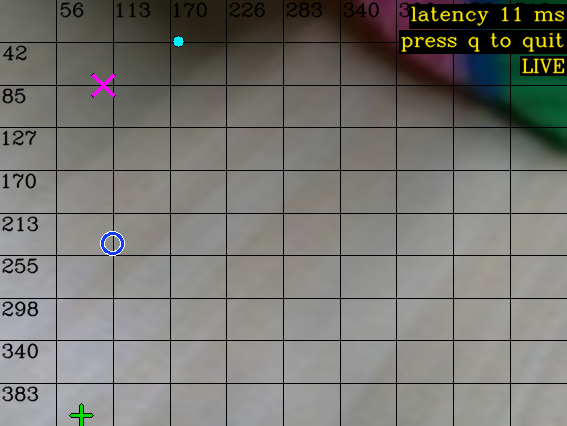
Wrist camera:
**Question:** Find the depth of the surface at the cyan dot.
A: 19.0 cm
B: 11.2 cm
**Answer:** A: 19.0 cm

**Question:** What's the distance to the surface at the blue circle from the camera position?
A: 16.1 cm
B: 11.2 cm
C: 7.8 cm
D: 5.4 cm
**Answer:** A: 16.1 cm

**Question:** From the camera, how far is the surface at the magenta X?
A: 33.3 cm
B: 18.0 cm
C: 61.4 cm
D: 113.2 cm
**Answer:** B: 18.0 cm

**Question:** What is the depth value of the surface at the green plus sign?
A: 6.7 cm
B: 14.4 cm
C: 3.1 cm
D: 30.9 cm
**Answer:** B: 14.4 cm

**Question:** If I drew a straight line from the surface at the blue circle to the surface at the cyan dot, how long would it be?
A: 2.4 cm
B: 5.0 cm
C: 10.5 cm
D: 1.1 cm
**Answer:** B: 5.0 cm

